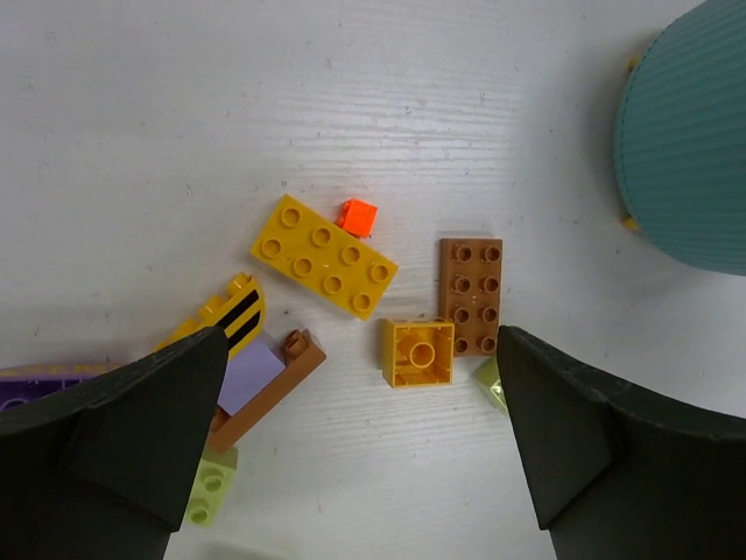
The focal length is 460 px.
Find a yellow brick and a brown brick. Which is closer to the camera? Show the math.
Yellow brick: pixel (325, 257), depth: about 21.1 cm
Brown brick: pixel (471, 295), depth: about 24.1 cm
Comparison: 21.1 < 24.1
Closer: yellow brick
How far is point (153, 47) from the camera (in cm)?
20.0
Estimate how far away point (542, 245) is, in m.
0.258
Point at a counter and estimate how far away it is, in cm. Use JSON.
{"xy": [175, 106], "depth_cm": 20.5}
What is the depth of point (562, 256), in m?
0.262
